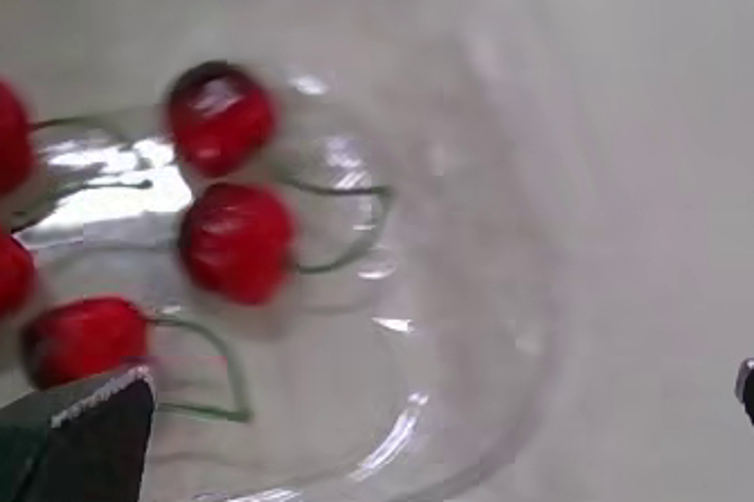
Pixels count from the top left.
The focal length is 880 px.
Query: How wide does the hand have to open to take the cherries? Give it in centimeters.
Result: Best guess: 3.1 cm.
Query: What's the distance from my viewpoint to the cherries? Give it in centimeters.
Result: Roughly 23.3 cm.
